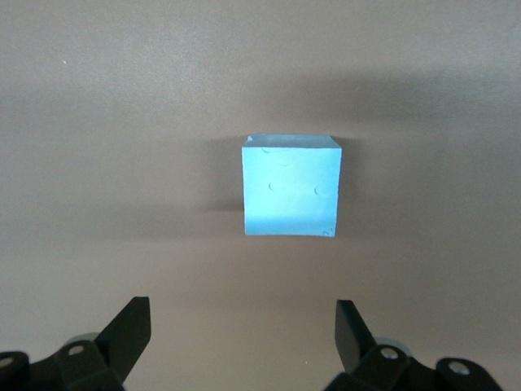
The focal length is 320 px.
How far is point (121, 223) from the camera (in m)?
0.274
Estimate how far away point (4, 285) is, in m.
0.303
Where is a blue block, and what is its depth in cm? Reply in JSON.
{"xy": [290, 170], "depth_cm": 19.2}
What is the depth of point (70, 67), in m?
0.232
